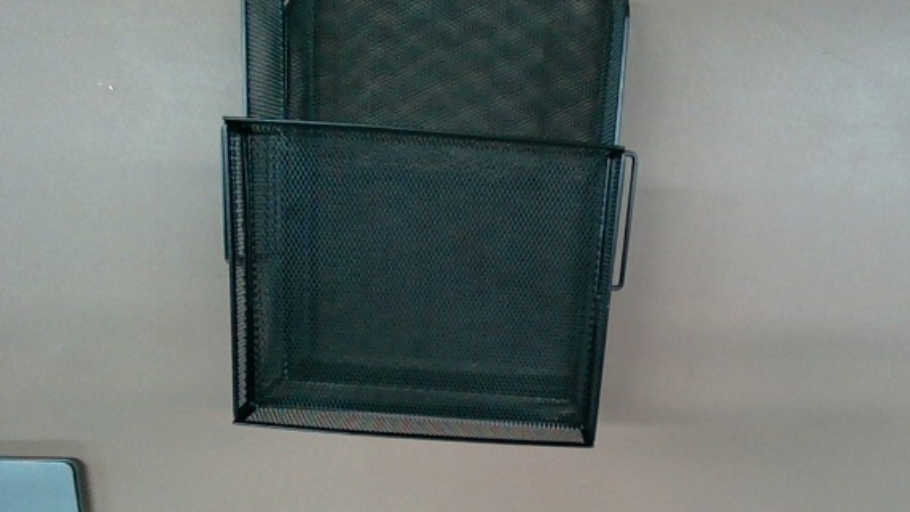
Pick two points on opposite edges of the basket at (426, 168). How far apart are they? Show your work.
Real size ~ 25.2 cm
Edge pixels: (225, 177), (621, 204)
Size in the image = sqrt((621 - 225)**2 + (204 - 177)**2) = 397 px
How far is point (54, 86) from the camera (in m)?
0.507
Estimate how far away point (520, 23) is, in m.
0.498
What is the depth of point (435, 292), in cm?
54.1
